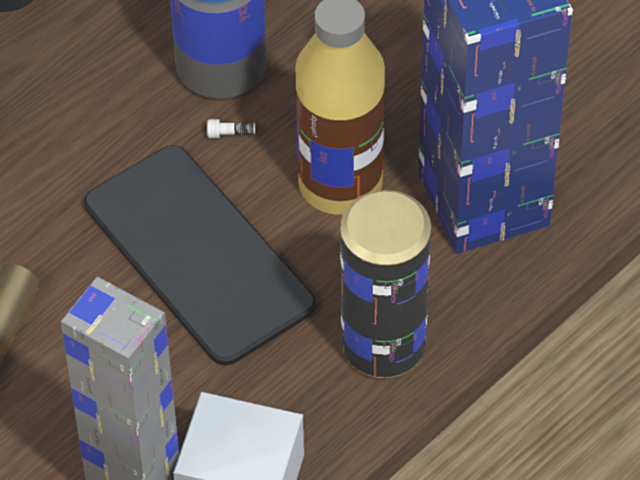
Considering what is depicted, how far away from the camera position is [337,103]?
1.706m

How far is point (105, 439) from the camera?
5.285 ft

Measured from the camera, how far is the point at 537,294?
1.768m

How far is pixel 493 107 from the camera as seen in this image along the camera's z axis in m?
1.667

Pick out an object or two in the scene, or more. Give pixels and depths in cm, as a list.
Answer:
- bottle (339,109): 171.1 cm
- bolt (227,128): 183.2 cm

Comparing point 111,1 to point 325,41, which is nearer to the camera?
point 325,41

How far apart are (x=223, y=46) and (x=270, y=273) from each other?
0.506ft

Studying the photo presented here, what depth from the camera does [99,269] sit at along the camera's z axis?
178.1 cm

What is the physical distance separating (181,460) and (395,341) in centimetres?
15.3

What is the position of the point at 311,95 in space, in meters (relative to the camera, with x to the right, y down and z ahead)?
(-0.005, -0.088, 1.710)

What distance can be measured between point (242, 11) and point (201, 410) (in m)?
0.276

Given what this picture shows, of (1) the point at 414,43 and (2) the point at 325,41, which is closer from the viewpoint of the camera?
(2) the point at 325,41

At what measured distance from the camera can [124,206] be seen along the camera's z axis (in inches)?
70.82

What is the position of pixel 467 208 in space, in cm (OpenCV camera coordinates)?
(9.2, -2.0, 174.6)

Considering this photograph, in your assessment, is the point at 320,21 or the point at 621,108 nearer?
the point at 320,21

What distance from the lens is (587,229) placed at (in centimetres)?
179.6

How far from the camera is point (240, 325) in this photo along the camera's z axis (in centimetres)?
174.6

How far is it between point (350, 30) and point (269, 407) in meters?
0.230
